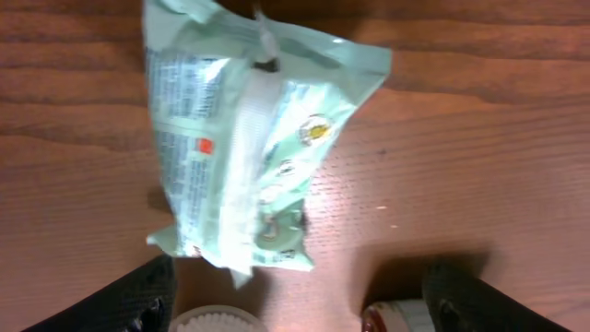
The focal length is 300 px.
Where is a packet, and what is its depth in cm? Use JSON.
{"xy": [250, 138], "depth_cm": 9.9}
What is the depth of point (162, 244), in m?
0.161
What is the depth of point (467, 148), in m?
0.155
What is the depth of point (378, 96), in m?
0.136
